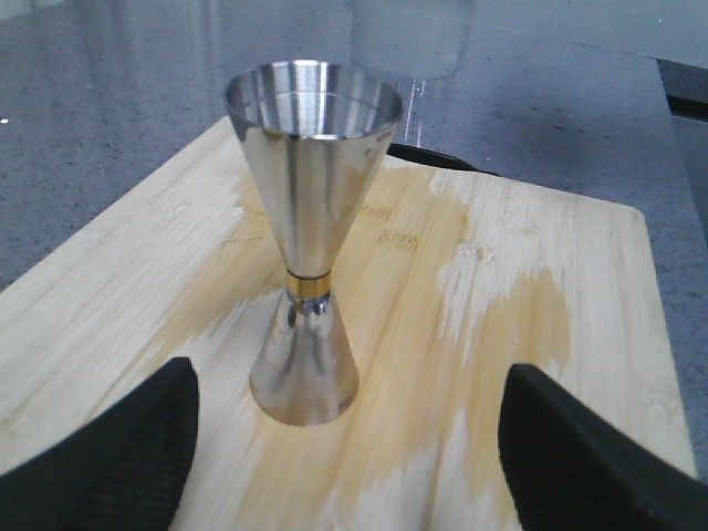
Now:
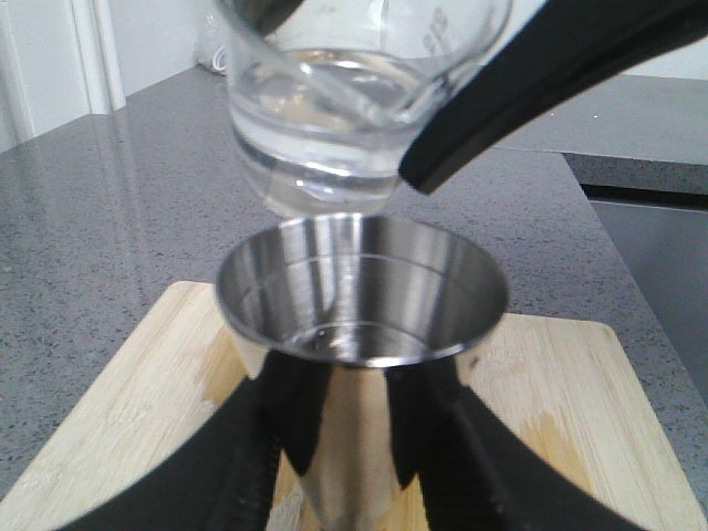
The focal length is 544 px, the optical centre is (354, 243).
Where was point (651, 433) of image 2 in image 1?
[646, 300]
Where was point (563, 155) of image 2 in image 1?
[657, 61]
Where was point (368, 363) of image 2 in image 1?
moved
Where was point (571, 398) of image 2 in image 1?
[576, 261]
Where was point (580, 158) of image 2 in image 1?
[675, 67]
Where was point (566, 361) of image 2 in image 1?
[584, 232]
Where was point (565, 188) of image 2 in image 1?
[647, 92]
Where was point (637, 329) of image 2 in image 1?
[674, 224]
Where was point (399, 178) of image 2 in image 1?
moved
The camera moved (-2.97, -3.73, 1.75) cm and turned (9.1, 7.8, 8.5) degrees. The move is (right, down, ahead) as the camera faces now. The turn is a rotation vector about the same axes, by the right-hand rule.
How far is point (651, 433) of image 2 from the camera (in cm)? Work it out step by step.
Same point in image 1: (646, 300)
Lens distortion: small
Corrected for the turn = (646, 300) rotated by (-9.1, -7.8, -8.5) degrees = (573, 346)
Shift in y = 346 - 433 = -87 px
Pixels from centre = 346 - 243 = 103 px
Depth = (focal length * move down - pixels from centre * move ahead) / shift = (544 * (-3.73) - 103 * 1.75) / (-87) = (-2029.12 - 180.25) / (-87) = -2209.37 / (-87) = 25.4 cm
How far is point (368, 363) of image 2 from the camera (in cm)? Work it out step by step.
Same point in image 1: it moved, so can't triangulate
Estimated depth: about 7.0 cm
